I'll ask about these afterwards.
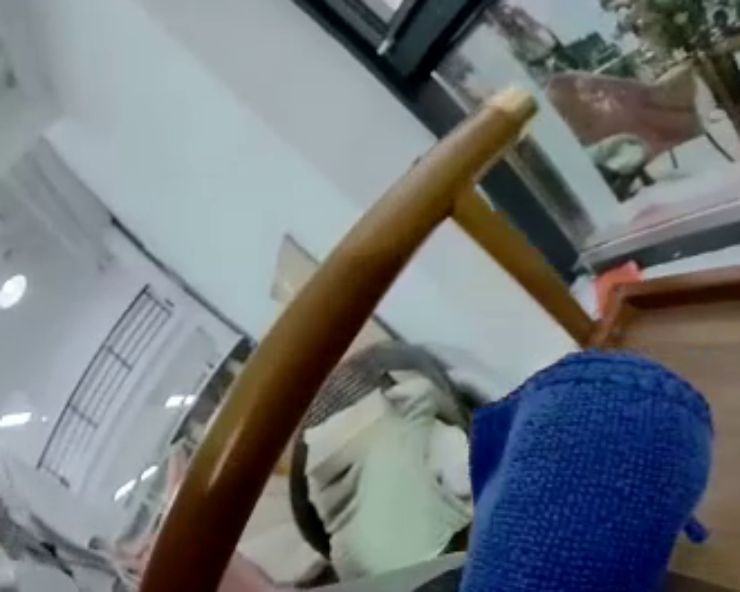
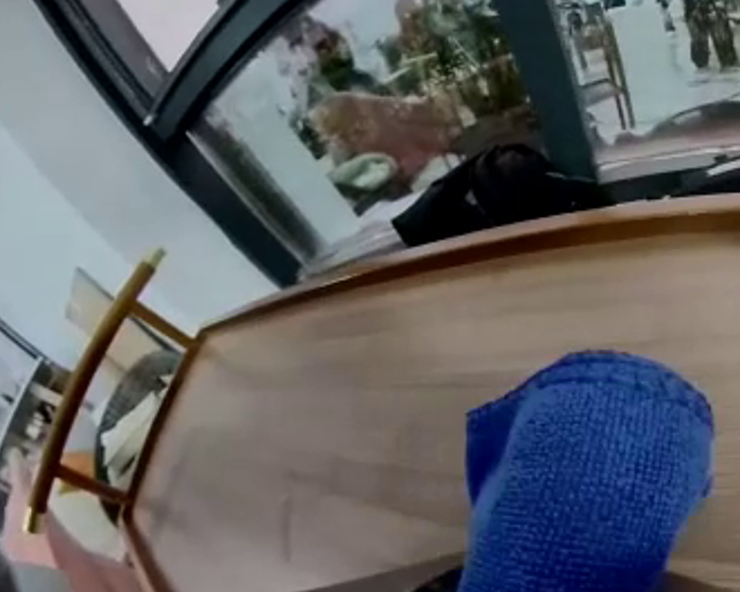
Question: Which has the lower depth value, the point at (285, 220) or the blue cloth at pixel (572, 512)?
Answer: blue cloth at pixel (572, 512)

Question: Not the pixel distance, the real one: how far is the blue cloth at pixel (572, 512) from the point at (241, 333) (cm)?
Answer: 42.8

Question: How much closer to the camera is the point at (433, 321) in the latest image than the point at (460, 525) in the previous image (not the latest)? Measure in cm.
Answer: 26.4

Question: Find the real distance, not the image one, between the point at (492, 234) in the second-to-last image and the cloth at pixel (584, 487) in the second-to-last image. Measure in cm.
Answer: 13.7

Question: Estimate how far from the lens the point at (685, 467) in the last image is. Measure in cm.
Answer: 3.2

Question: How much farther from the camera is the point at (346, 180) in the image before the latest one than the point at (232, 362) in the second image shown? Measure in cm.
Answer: 25.1

